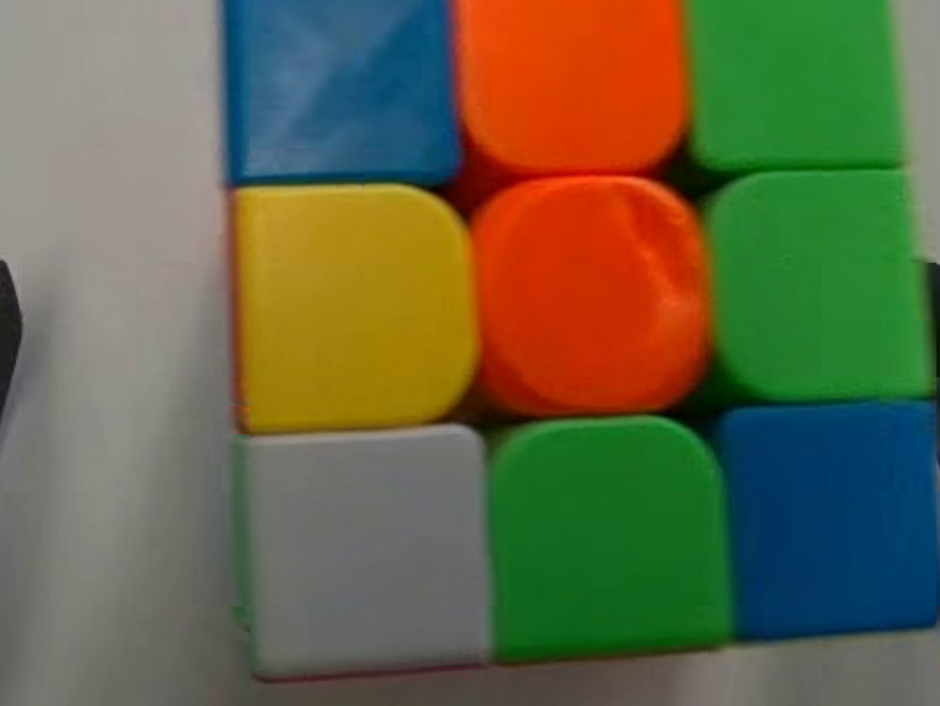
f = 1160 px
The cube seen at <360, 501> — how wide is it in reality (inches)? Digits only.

0.7

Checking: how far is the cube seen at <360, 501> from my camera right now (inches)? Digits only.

3.4

